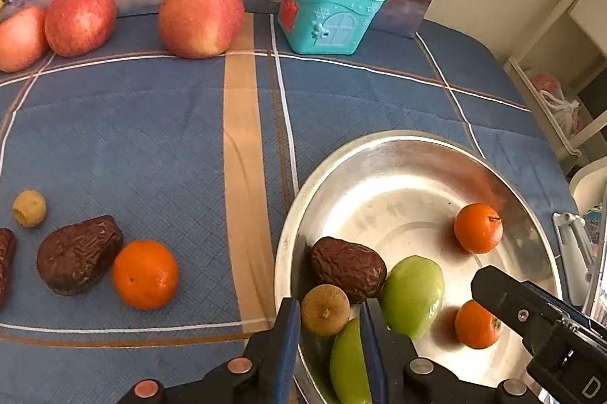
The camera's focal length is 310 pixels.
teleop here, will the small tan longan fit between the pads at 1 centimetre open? no
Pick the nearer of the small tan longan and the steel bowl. The small tan longan is closer.
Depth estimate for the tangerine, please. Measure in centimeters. Maybe 12.7 centimetres.
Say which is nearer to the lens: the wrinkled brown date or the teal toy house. The wrinkled brown date, it seems.
